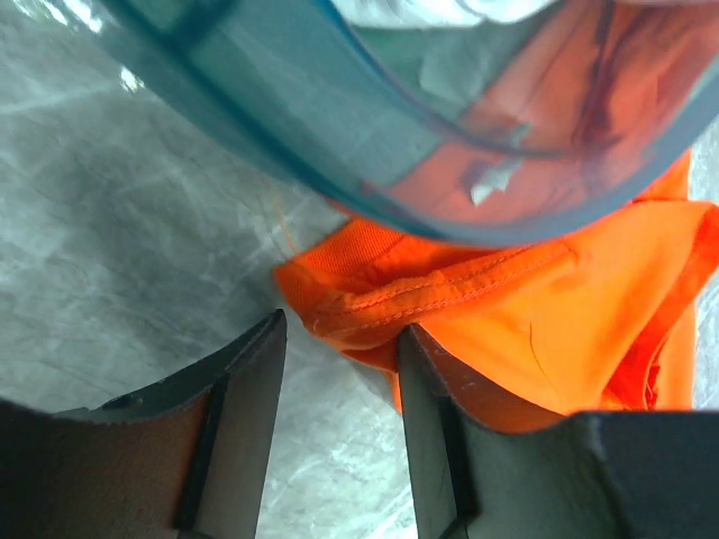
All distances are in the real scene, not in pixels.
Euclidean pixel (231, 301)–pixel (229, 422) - 2.4in
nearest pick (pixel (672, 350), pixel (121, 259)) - pixel (121, 259)
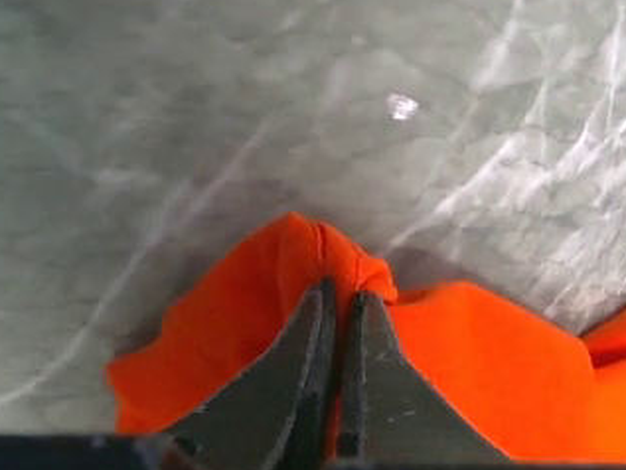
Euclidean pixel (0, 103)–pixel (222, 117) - 1.8in
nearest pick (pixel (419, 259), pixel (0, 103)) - pixel (0, 103)
